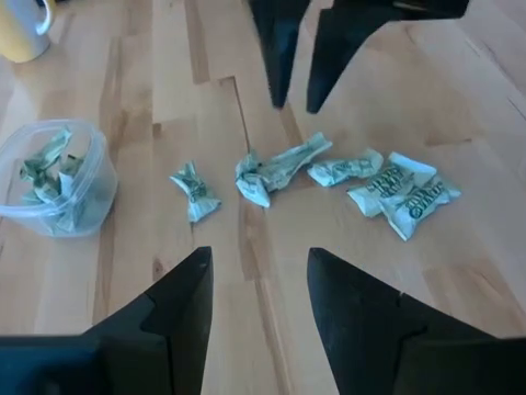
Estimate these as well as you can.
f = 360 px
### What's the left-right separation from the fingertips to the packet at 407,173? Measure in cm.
Right by 11.6 centimetres

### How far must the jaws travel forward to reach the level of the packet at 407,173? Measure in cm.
Around 14.8 centimetres

